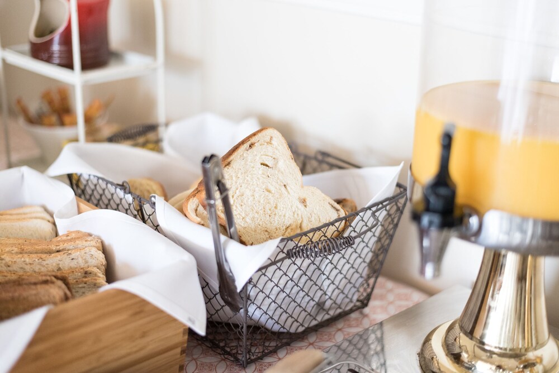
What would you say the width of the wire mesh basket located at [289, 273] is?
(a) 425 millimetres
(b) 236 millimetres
(b)

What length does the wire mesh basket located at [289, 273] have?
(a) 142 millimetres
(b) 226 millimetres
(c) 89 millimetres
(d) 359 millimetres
(d)

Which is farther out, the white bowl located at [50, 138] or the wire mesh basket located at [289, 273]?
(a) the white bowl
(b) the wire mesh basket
(a)

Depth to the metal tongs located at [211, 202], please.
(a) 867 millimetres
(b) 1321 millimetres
(a)

